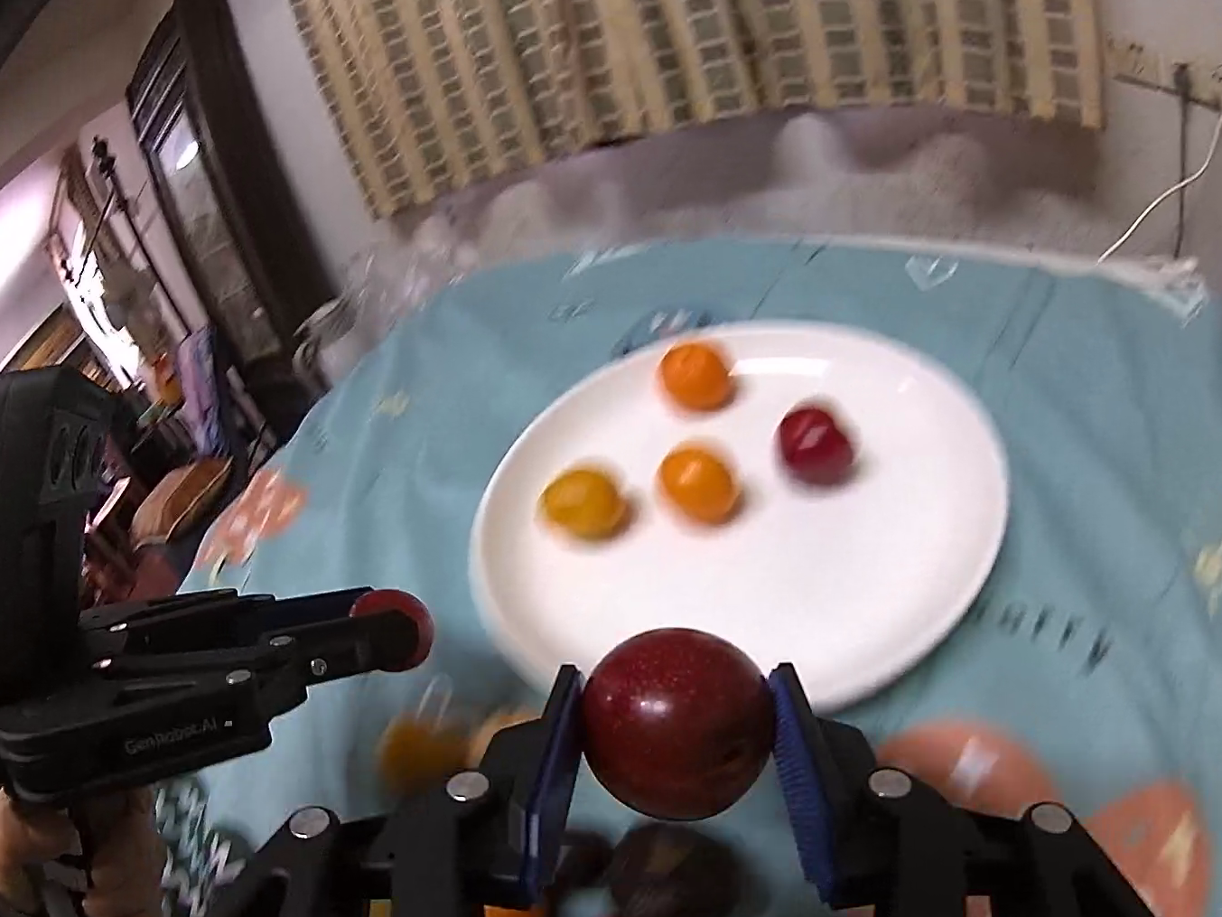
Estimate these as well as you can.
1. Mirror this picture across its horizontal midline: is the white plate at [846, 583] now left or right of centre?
right
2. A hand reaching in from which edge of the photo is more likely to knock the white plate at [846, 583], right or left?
right
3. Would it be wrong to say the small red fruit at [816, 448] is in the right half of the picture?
no
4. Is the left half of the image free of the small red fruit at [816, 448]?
yes
